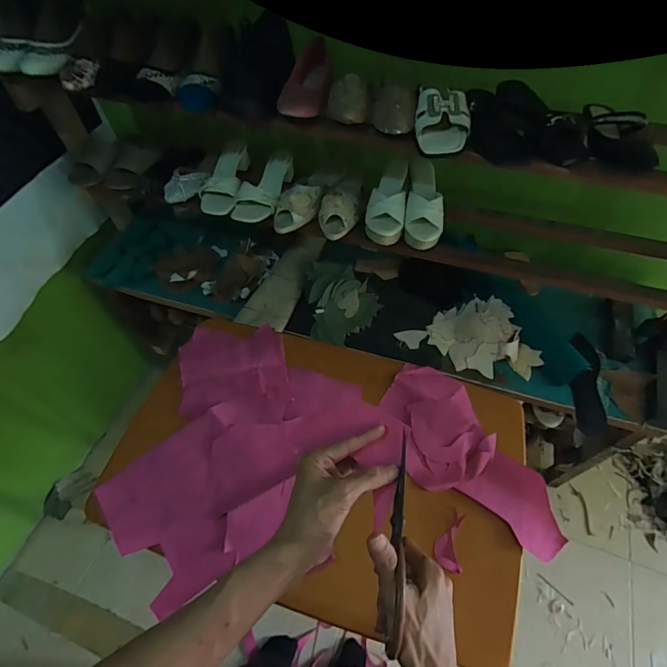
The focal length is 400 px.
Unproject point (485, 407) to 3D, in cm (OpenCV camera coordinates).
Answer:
(31.7, 15.5, 84.0)

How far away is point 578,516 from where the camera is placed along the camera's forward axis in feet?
4.360

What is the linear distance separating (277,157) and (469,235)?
0.623 m

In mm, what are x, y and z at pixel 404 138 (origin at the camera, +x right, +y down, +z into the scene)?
(125, -342, 704)

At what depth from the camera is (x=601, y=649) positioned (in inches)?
44.75

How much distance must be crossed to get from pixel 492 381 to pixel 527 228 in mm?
370

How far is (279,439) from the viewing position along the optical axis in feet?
2.519

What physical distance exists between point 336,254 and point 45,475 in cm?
119.6

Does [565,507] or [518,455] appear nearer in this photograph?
[518,455]

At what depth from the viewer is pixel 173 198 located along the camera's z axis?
933mm

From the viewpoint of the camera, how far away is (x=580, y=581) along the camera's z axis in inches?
48.26

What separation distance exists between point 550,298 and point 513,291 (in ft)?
0.317

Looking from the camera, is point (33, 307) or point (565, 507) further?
point (565, 507)

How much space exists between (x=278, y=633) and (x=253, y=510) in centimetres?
75.5

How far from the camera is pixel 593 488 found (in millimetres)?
1385

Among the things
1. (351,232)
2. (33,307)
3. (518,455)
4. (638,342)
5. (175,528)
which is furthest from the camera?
(33,307)

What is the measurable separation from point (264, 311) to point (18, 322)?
26.45 inches

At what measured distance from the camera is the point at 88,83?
2.453 feet

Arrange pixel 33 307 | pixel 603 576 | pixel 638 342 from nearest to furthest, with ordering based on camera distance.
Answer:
pixel 638 342
pixel 33 307
pixel 603 576

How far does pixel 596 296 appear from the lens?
1.069 meters

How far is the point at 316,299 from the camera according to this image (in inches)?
40.84

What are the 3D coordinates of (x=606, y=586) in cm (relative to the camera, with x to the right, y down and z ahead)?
(82.9, 76.9, 121.9)

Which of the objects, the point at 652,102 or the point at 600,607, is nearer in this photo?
the point at 652,102
